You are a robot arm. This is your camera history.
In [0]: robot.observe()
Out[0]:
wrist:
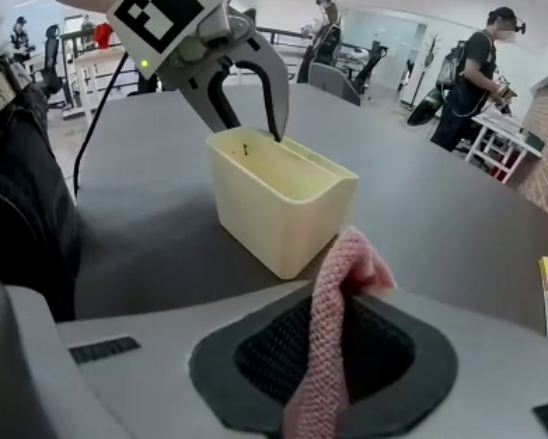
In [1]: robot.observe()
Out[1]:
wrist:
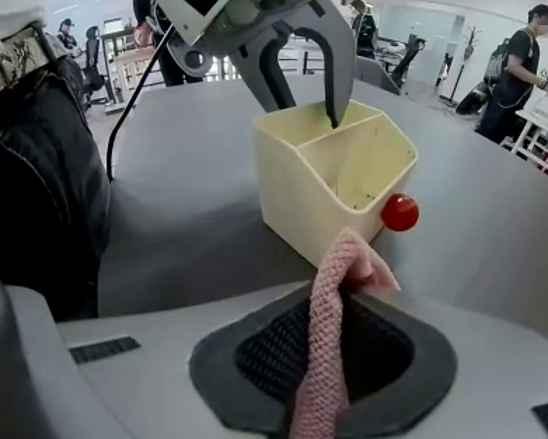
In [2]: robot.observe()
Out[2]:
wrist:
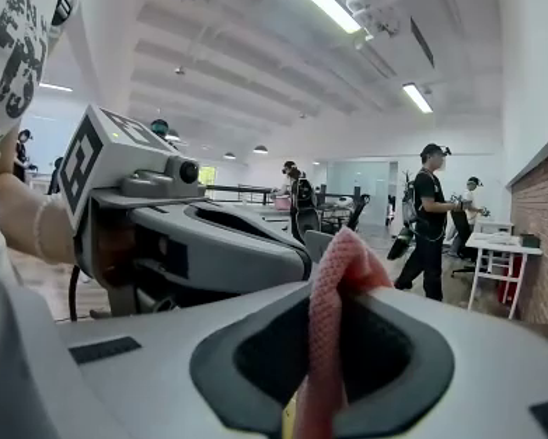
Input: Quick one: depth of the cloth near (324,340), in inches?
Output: ~3.3in
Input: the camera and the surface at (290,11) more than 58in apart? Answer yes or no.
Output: yes
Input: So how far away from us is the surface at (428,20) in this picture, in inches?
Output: ~52.2in
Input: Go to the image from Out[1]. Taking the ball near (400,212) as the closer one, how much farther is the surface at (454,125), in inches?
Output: ~10.8in
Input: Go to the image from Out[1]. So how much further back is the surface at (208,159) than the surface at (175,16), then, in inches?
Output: ~7.7in
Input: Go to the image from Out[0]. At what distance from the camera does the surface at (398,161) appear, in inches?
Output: ~15.5in
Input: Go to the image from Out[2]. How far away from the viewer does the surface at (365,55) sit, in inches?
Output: ~75.2in
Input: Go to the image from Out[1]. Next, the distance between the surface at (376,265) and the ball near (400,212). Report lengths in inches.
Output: ~3.0in
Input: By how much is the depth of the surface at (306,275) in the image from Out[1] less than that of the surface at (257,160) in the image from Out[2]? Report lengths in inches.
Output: 208.3in
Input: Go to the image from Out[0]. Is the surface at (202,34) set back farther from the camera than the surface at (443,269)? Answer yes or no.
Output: no
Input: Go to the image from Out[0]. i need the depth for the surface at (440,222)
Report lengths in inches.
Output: ~10.6in
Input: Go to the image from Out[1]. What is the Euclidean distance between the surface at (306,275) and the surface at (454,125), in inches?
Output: ~24.6in
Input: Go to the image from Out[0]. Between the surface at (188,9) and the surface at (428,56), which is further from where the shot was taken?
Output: the surface at (428,56)
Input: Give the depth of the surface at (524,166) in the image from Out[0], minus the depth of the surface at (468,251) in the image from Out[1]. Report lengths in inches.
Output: 31.4in
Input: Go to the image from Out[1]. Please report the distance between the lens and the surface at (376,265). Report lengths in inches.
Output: ~3.9in
